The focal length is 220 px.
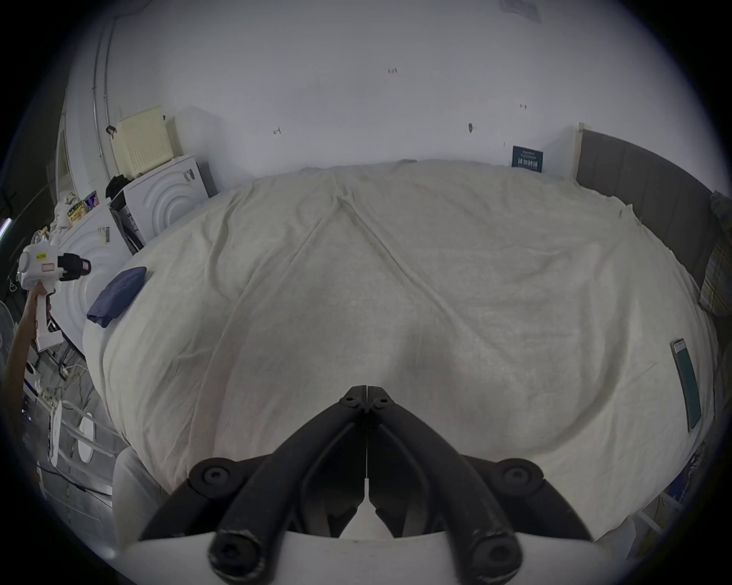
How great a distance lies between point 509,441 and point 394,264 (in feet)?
0.770

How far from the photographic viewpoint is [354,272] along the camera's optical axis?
0.277 m

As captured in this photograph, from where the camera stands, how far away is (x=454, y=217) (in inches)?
14.18

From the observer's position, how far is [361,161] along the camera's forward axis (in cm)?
95.8

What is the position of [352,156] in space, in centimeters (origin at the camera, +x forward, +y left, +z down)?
(95.0, 6.8, -68.2)

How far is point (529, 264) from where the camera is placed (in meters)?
0.247

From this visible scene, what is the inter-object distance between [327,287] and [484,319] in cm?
18.4

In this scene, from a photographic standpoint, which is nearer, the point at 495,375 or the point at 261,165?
the point at 495,375

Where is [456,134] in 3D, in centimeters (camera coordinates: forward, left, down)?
(76.8, -41.5, -73.0)

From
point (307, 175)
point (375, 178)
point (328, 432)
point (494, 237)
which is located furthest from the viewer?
point (307, 175)

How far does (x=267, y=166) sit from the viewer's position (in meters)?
1.046

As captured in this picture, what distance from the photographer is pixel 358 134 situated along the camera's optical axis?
2.845 ft

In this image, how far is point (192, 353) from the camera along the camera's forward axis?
204 millimetres

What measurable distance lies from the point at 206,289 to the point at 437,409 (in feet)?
1.168

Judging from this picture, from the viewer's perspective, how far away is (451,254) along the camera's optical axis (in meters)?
0.282

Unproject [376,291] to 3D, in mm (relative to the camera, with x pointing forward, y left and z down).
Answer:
(248, -12, -1)

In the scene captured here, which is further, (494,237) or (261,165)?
(261,165)

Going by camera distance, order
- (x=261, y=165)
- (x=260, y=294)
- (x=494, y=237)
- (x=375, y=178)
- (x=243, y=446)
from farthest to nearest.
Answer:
(x=261, y=165) → (x=375, y=178) → (x=494, y=237) → (x=260, y=294) → (x=243, y=446)

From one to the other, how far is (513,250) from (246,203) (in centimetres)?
75.8

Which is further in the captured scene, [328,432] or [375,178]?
[375,178]

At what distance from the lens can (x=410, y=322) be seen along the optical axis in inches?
8.42

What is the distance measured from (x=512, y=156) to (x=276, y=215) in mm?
1074

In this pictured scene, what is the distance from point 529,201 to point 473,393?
509 millimetres
